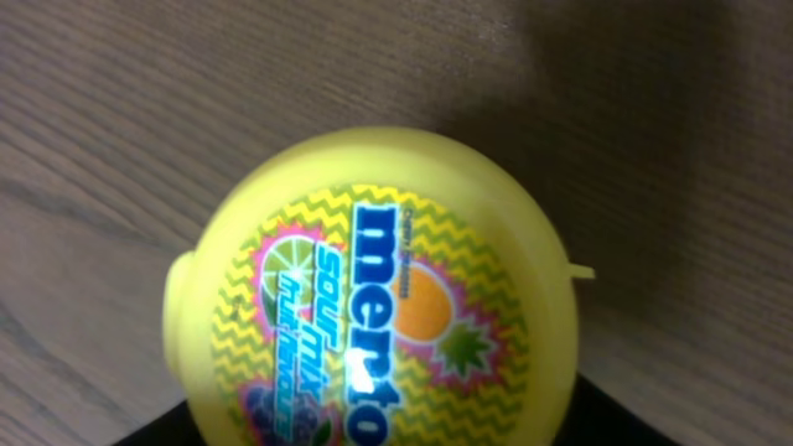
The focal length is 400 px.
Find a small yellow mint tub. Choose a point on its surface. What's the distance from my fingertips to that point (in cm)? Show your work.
Where the fingertips would meet: at (395, 366), depth ~ 9.5 cm
Small yellow mint tub: at (369, 322), depth ~ 6.1 cm
Forward = object depth - fingertip depth = 6.1 - 9.5 = -3.4 cm
Right of the fingertips ~ -0.3 cm
Down from the fingertips ~ -1.9 cm
Total distance = sqrt(forward**2 + right**2 + down**2) = sqrt((-3.4)**2 + (-0.3)**2 + (-1.9)**2) = 3.9 cm
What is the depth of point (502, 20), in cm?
13.6
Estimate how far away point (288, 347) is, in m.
0.061
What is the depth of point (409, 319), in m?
0.060
